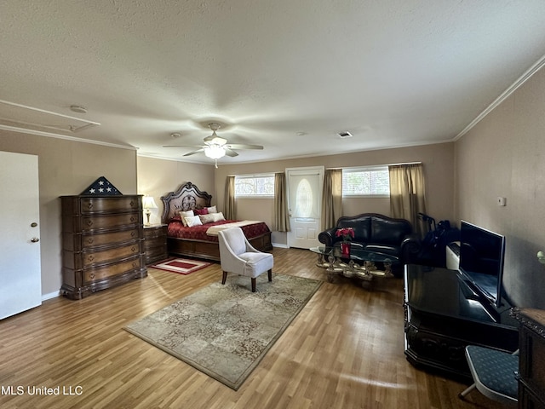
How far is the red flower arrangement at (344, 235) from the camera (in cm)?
385.4
